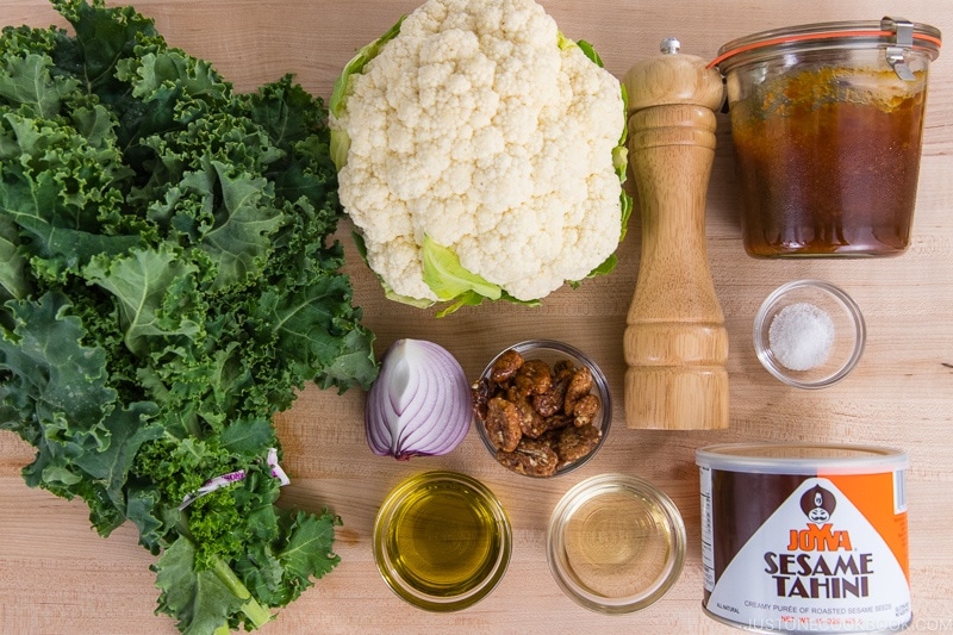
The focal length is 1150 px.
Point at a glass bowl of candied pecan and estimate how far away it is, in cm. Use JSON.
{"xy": [542, 408], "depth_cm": 59.3}
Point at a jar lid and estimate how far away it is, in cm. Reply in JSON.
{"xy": [833, 38], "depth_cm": 56.1}
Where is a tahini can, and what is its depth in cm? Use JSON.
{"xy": [805, 536], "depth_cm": 54.0}
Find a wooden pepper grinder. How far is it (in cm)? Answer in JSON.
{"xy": [673, 249], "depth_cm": 59.1}
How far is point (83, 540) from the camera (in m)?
0.627
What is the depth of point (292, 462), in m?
0.628
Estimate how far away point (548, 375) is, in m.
0.597
